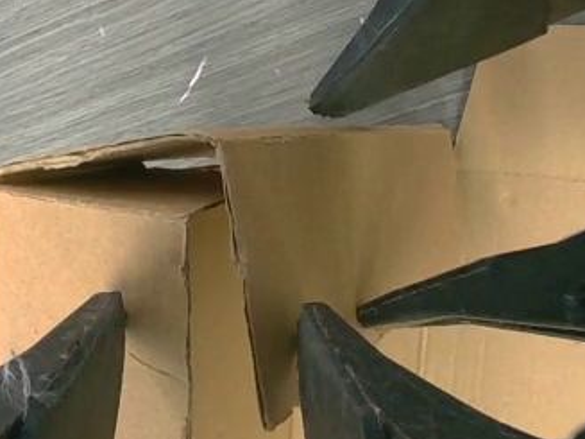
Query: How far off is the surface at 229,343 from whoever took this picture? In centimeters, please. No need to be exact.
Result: 15 centimeters
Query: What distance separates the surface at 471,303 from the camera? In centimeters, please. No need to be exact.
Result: 16 centimeters
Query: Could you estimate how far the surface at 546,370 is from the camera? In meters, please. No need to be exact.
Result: 0.30 meters
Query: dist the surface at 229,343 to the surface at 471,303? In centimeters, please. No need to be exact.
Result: 5 centimeters
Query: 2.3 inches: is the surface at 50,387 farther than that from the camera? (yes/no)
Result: Yes
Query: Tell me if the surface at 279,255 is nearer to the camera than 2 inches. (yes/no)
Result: No
